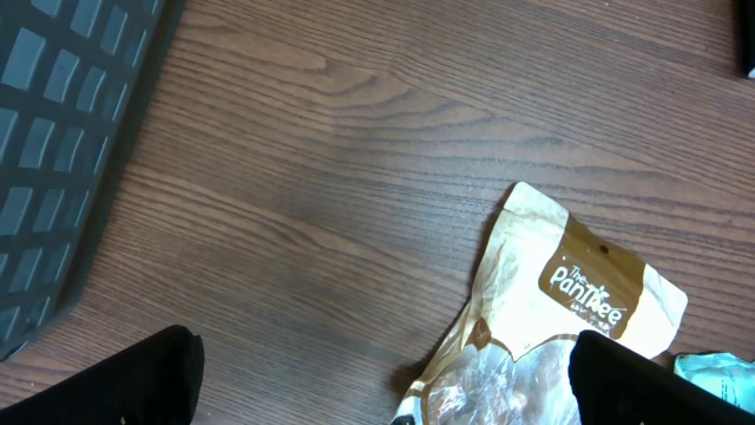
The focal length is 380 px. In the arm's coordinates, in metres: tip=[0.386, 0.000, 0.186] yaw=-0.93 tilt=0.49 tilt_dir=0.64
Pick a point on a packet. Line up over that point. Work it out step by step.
Packet: pixel (562, 283)
Spot straight below the gripper: (377, 266)
Offset right in the image ≈ 0.125 m
Offset up in the image ≈ -0.007 m
Image right, in the arm's axes = (cos(yaw), sin(yaw)) = (cos(-0.93), sin(-0.93)) = (0.598, -0.802)
Image up, in the arm's axes = (-sin(yaw), cos(yaw)) = (0.802, 0.598)
Move = offset right · image right + offset up · image up = 0.125 · (0.598, -0.802) + (-0.007) · (0.802, 0.598) = (0.069, -0.104) m
Target = tip + move = (0.386, 0.000) + (0.069, -0.104) = (0.455, -0.104) m
Distance to move = √(0.069² + (-0.104)²) = 0.125 m
Lined up before the move (within 0.02 m)? 0.125 ≥ 0.02, so no
